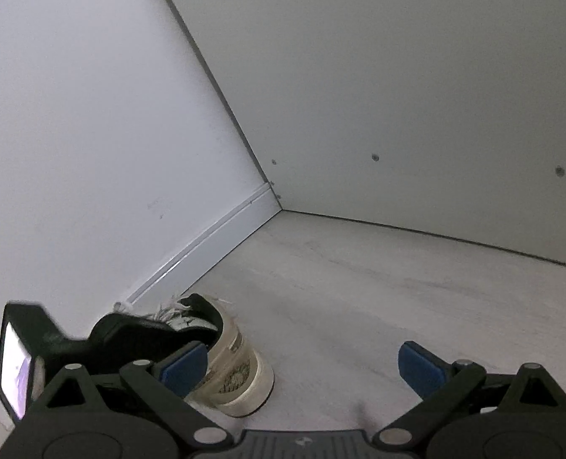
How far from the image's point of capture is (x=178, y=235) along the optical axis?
1.791 ft

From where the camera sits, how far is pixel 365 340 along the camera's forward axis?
286mm

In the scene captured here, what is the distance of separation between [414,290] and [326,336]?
10.7cm

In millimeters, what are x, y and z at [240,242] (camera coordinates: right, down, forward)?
(-83, 25, 605)

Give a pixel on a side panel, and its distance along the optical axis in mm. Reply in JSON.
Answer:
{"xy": [409, 113], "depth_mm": 295}

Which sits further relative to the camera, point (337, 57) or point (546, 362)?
point (337, 57)

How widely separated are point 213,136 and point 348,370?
46.4cm

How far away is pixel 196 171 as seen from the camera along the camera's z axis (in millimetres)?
549

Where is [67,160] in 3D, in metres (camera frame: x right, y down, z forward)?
(-0.354, -0.123, 0.415)

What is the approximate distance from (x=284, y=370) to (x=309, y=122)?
0.322 m

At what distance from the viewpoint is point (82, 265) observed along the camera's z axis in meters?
0.450

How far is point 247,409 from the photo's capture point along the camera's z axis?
0.869ft

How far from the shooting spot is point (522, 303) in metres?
0.223

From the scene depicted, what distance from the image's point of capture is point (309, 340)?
1.054 ft

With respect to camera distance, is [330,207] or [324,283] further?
[330,207]

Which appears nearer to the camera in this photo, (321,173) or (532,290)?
(532,290)

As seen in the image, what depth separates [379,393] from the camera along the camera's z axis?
230 mm

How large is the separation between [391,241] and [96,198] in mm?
465
